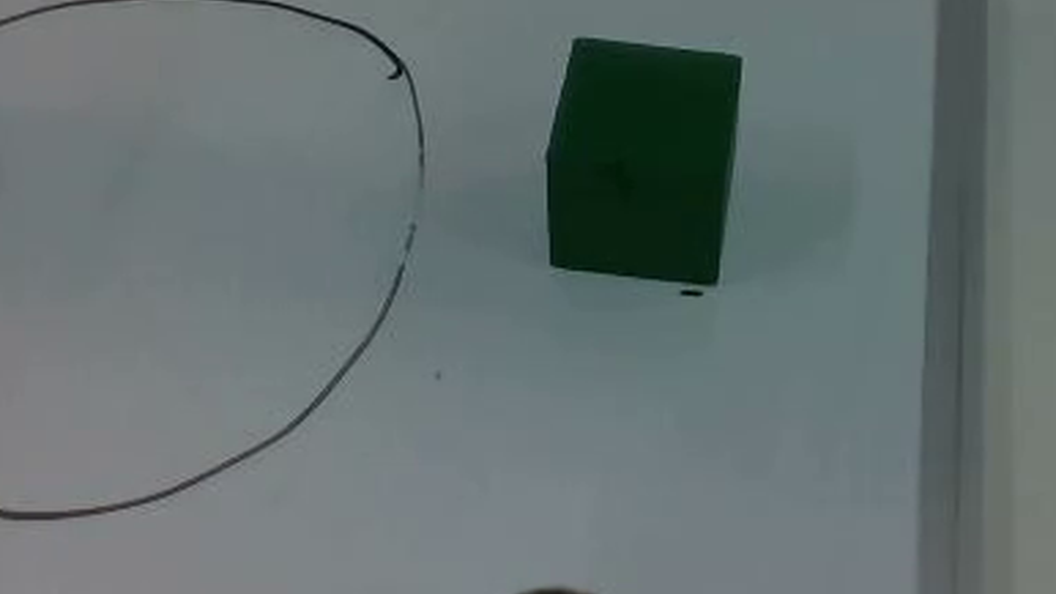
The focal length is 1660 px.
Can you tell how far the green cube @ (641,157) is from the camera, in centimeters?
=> 44.6 centimeters
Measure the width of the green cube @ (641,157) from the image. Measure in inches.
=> 2.0 inches
